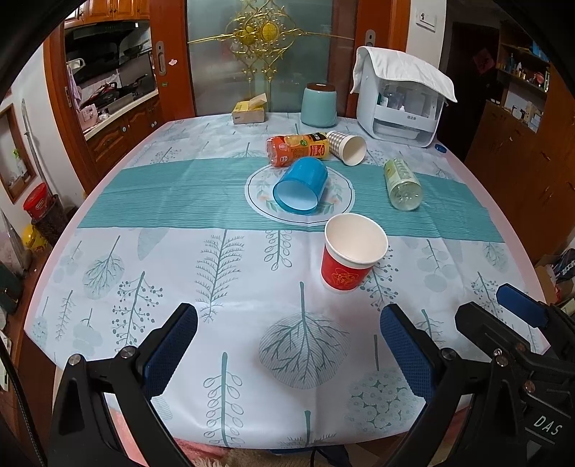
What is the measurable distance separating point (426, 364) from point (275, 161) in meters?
0.432

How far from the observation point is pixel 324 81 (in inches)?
25.93

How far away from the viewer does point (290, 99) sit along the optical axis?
2.347ft

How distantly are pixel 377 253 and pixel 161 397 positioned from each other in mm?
282

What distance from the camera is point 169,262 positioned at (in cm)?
28.5

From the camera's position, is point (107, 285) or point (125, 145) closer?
point (107, 285)

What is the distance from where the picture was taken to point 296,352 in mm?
216

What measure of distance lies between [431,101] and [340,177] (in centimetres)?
45.3

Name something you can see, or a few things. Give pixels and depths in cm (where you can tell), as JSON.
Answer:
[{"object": "clear bottle", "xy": [401, 179]}, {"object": "checked paper cup", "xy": [347, 147], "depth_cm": 43.7}, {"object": "leaf-patterned tablecloth", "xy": [179, 273], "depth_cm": 27.5}, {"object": "red paper cup", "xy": [350, 253], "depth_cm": 22.6}, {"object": "orange bottle", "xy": [296, 149], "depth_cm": 41.8}, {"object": "blue cup", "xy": [301, 186], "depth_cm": 31.5}]

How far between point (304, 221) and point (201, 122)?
0.606m

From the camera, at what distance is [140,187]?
405 mm

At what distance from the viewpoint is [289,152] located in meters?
0.414

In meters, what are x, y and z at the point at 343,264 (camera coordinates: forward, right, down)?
(0.215, 0.057, 0.020)

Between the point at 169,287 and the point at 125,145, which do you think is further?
the point at 125,145

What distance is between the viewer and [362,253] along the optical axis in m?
0.222

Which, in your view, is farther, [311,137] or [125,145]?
[125,145]

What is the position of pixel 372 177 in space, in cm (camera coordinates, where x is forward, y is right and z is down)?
(43.7, 18.5, -14.3)

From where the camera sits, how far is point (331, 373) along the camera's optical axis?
200 millimetres
